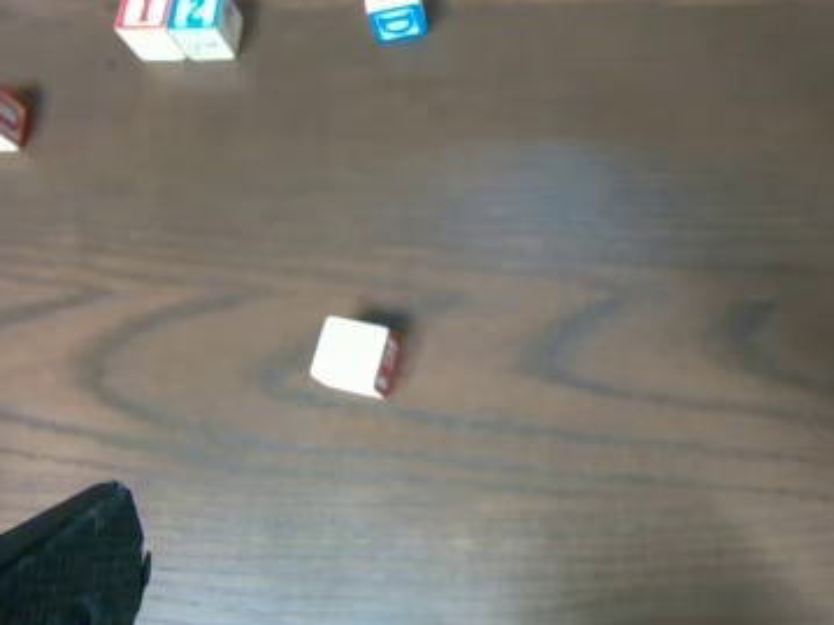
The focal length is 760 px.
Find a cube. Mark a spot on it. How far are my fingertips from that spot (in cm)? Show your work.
Where the fingertips would meet: at (493, 541), depth: about 9.5 cm
Cube: at (354, 363), depth: about 35.2 cm
Forward = object depth - fingertip depth = 35.2 - 9.5 = 25.7 cm
Right of the fingertips: about -6.5 cm
Down from the fingertips: about 1.2 cm
Total distance = sqrt(forward^2 + right^2 + down^2) = sqrt(25.7^2 + (-6.5)^2 + 1.2^2) = 26.5 cm
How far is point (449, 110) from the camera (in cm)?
42.6
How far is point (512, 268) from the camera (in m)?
0.39
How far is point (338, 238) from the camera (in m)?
0.41
